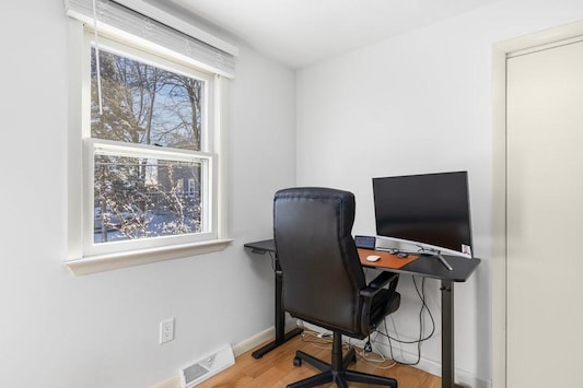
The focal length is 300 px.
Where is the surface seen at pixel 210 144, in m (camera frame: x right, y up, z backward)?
(-0.58, 0.35, -2.16)

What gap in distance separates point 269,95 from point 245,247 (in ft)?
4.24

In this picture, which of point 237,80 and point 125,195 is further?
point 237,80

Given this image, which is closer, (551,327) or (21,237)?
(21,237)

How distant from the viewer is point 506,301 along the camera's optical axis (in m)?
1.85

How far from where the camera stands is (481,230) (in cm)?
194

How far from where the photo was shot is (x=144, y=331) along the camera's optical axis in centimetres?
173

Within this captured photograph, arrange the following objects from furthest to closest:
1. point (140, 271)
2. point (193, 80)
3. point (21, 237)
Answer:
point (193, 80) > point (140, 271) > point (21, 237)

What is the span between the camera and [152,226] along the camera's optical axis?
1.85m

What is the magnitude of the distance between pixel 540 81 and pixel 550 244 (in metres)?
0.91

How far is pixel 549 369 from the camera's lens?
1720 millimetres

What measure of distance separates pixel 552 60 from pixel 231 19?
1907 millimetres

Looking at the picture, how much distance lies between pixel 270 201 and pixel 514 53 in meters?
1.89

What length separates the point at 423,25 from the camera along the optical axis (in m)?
2.17

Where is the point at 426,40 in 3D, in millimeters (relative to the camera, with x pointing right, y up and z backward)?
(930, 1063, -2182)

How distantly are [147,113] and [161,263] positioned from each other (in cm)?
92

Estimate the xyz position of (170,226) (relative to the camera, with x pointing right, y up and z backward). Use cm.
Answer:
(-80, -22, -195)

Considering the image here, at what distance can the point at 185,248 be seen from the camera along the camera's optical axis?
1.91 metres

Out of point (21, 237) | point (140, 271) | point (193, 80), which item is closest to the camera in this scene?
point (21, 237)

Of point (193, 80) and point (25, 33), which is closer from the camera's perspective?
point (25, 33)

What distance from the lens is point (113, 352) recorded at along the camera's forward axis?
1596 millimetres

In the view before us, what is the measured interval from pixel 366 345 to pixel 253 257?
112 cm

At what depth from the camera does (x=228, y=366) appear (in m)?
2.09
